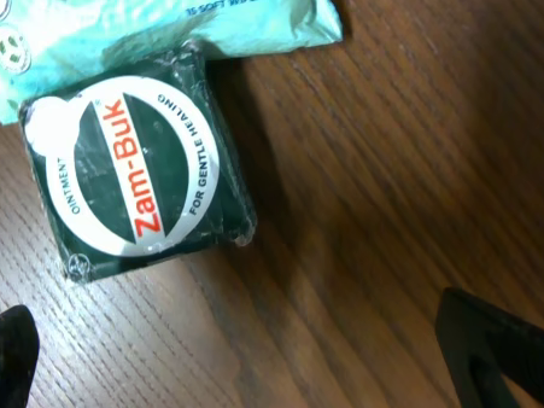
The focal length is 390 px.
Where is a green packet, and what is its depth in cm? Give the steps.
Location: (129, 143)
Edges: (42, 199), (230, 139)
Span in pixels = √((230 − 42)² + (199 − 139)²) = 197 px
Actual span ≈ 6.3 cm
Depth = focal length × actual span / span in pixels = 390 × 6.3 / 197 = 12.5 cm
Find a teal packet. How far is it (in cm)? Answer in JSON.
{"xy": [52, 28], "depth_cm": 11.2}
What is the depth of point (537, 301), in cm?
13.6
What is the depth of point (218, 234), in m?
0.118
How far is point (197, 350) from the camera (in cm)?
14.6
